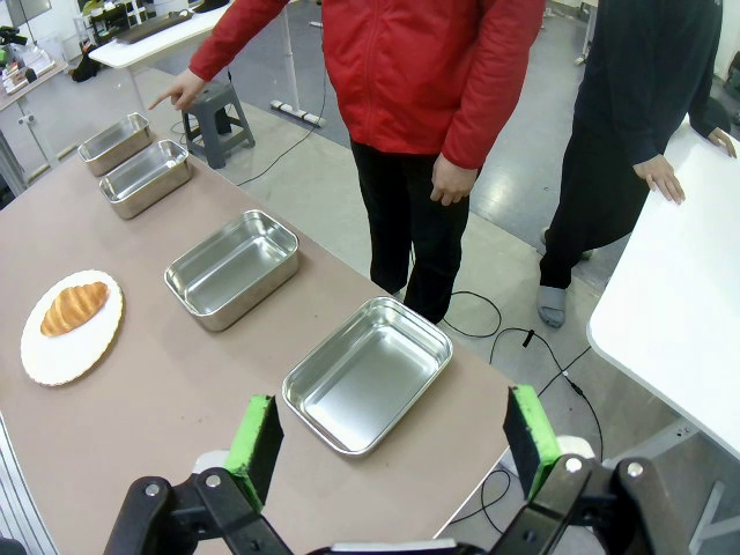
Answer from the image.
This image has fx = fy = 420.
[request] For the surface at (x=335, y=148) and the surface at (x=215, y=408), which is farther from the camera?
a: the surface at (x=335, y=148)
b: the surface at (x=215, y=408)
[reply] a
[request] Now find how far the surface at (x=215, y=408) is from the surface at (x=441, y=378).
a: 0.160 m
b: 0.288 m
[reply] b
[request] 1 m — is the surface at (x=319, y=409) closer than that to the camera?
a: No
b: Yes
[reply] b
[request] Of the surface at (x=435, y=457) and the surface at (x=534, y=185), which has the smaller depth?
a: the surface at (x=534, y=185)
b: the surface at (x=435, y=457)
[reply] b
[request] Judging from the image, how far is the surface at (x=335, y=148) from the surface at (x=534, y=185)?
a: 1.136 m
b: 2.524 m
c: 3.762 m
d: 1.694 m
[reply] a
